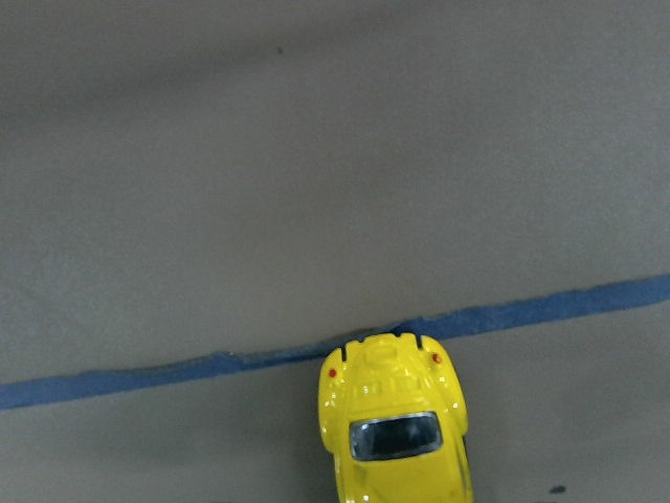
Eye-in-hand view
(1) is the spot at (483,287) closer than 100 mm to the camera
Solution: no
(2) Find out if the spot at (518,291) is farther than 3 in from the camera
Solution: yes
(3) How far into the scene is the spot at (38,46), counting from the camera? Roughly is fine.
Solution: about 15 cm
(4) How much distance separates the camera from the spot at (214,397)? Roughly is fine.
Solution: about 17 cm
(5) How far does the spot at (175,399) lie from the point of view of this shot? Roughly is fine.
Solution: about 17 cm
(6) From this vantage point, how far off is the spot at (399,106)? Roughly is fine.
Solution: about 15 cm
